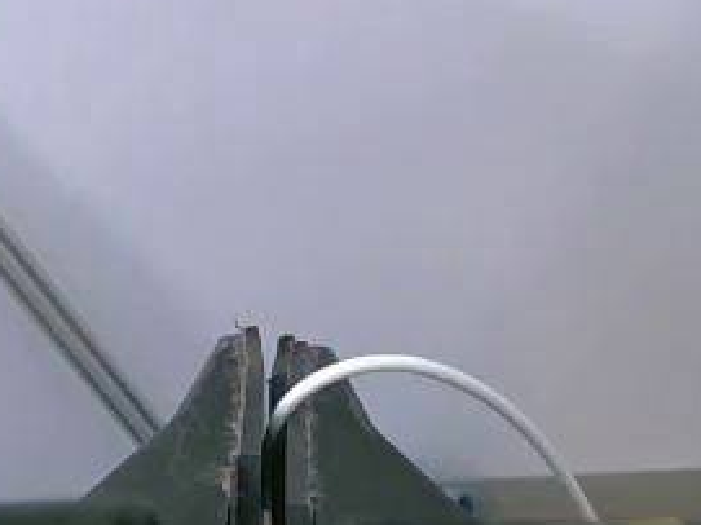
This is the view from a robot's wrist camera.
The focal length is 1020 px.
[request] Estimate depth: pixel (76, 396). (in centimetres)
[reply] about 102.7 centimetres
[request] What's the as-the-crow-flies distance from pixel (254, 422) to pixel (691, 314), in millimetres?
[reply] about 705 millimetres
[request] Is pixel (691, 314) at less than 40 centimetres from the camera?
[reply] no
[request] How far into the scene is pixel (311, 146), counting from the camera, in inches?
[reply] about 30.4 inches
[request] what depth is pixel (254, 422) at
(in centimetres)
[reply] about 10.7 centimetres
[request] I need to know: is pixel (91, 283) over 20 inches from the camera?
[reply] yes
